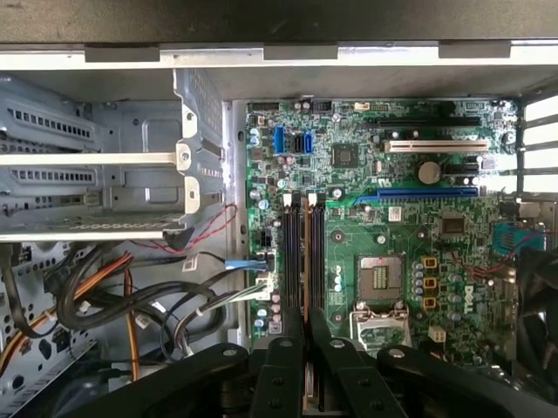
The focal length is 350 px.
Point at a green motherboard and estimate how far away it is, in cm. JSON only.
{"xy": [392, 226], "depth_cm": 30.9}
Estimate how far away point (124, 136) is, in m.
0.311
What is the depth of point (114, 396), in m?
0.084
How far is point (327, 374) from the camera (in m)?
0.104
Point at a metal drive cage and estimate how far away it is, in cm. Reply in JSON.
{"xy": [105, 157], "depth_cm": 16.4}
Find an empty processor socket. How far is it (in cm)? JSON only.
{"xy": [381, 277], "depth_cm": 31.1}
